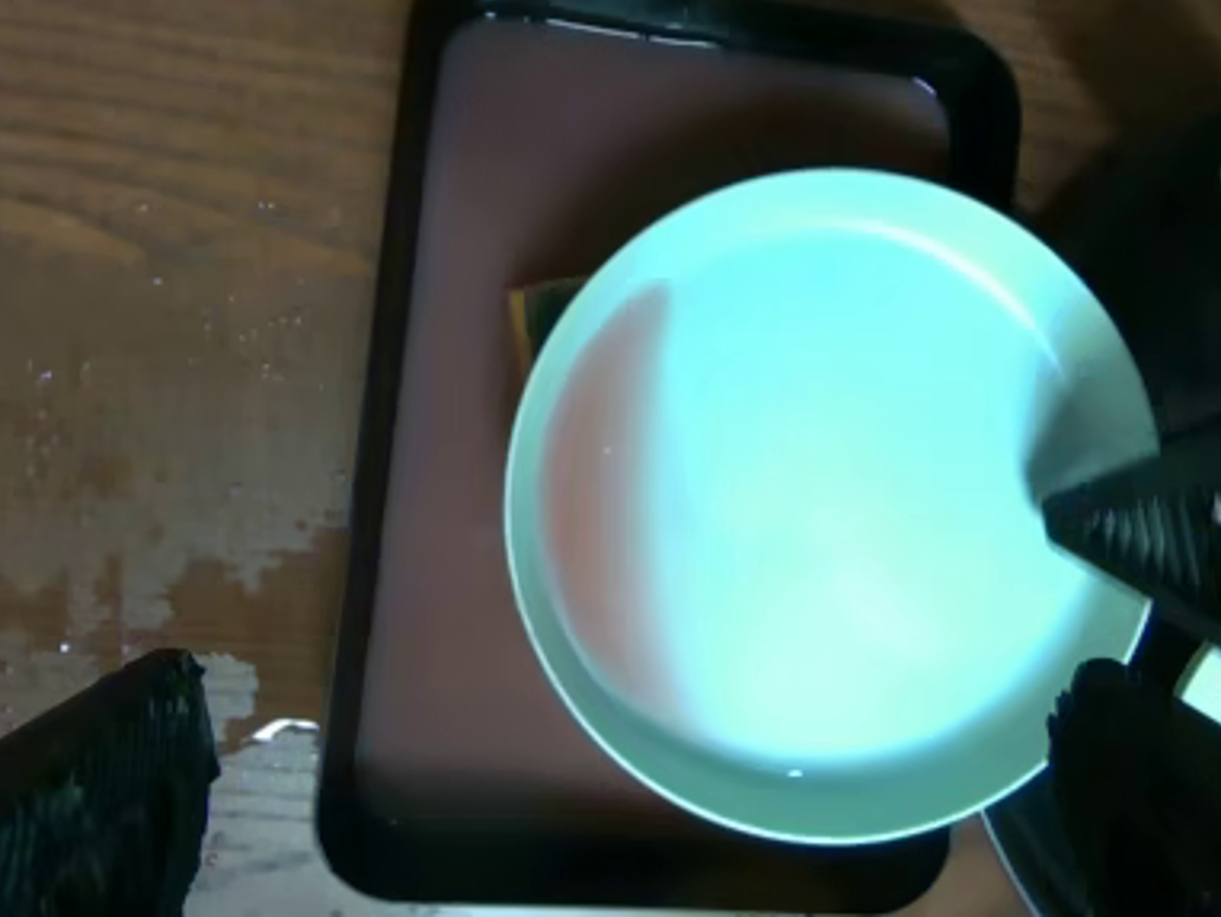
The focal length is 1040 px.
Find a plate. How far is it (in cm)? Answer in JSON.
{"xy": [835, 372], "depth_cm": 30.3}
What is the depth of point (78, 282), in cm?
31.4
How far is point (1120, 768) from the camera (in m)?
0.084
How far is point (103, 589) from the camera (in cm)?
31.3
